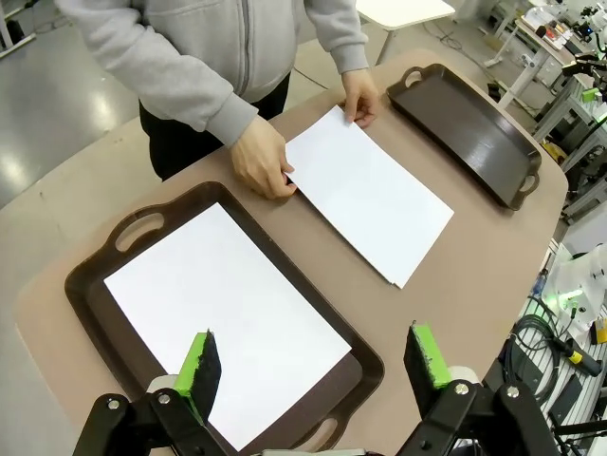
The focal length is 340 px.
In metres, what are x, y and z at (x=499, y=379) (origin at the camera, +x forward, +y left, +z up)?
(0.609, -0.428, -0.318)

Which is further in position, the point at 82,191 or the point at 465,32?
the point at 465,32

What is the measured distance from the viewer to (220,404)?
0.395 m

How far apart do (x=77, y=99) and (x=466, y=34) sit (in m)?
3.501

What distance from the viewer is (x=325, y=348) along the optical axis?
17.88 inches

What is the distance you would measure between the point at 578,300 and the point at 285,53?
0.930 meters

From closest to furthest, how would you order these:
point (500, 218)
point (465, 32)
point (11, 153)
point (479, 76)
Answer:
point (500, 218), point (11, 153), point (479, 76), point (465, 32)

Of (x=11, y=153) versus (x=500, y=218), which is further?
(x=11, y=153)

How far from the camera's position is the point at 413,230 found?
574mm

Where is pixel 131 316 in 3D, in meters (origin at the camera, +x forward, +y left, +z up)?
(0.418, 0.233, -0.114)

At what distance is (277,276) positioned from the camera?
48.5 cm

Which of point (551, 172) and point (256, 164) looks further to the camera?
point (551, 172)

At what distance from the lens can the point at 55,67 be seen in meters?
1.737

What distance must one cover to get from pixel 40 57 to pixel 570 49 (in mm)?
3732

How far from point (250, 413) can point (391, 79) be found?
758mm

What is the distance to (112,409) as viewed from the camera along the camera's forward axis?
82 mm

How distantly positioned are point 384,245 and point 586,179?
231.3 centimetres

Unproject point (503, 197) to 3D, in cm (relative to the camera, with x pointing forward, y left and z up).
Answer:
(65.6, -43.8, 7.7)

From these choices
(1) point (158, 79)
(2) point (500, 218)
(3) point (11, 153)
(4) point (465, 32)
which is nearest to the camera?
(1) point (158, 79)

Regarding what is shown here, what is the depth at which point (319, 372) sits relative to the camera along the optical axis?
43.8cm

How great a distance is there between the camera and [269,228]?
0.524 meters

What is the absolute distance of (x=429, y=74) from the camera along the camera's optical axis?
790mm

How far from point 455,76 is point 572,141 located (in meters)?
1.936
